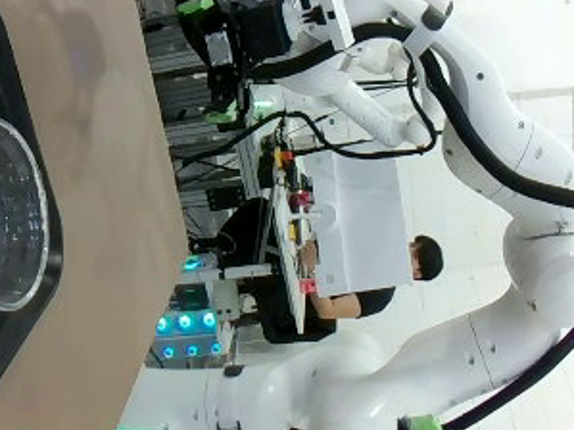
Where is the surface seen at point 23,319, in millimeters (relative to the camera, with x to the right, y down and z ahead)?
(-203, 80, 505)

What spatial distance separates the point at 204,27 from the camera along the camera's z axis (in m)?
0.588

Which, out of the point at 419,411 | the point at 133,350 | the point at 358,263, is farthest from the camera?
the point at 358,263

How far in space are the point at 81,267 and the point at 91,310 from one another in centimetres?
4.7

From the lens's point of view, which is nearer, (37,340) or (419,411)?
(37,340)

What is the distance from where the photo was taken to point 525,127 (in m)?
0.767

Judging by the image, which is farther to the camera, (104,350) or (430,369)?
(430,369)

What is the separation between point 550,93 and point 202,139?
97.76 inches

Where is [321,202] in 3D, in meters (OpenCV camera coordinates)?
(0.142, -0.052, 2.806)

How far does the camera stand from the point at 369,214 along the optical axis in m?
2.727

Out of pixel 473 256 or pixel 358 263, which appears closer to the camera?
pixel 358 263

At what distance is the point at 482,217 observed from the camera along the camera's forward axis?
4.558 metres

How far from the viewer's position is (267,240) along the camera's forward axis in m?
2.951

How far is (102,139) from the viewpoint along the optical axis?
723mm

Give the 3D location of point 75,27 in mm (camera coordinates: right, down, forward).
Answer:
(-212, -196, 672)

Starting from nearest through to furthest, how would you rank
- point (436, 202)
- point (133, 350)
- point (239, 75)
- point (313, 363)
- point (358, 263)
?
point (239, 75)
point (133, 350)
point (313, 363)
point (358, 263)
point (436, 202)

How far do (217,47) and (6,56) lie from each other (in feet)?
0.624

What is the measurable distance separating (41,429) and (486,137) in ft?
1.828

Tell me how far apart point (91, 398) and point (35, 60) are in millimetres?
323

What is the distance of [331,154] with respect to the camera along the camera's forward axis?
9.452ft

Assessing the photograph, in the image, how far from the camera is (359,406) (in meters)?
0.845

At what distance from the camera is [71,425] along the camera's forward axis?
1.912ft

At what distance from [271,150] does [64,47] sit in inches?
85.02
